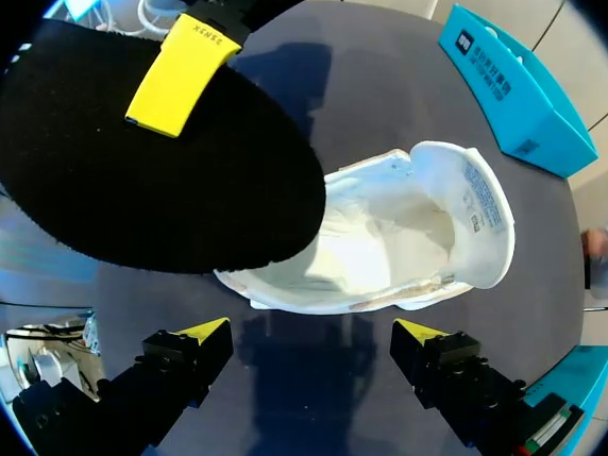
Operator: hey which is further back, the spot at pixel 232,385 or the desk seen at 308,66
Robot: The desk seen at 308,66 is the farther one.
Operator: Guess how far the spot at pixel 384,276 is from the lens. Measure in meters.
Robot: Somewhere near 0.193 meters.
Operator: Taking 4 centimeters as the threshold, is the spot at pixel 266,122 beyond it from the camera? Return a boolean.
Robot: True
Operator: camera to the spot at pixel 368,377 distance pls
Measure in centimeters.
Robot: The camera is 18.3 centimeters from the spot at pixel 368,377.
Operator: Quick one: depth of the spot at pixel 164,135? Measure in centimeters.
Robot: That's 5.9 centimeters.
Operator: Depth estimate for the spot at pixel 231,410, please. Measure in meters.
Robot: Around 0.175 meters.
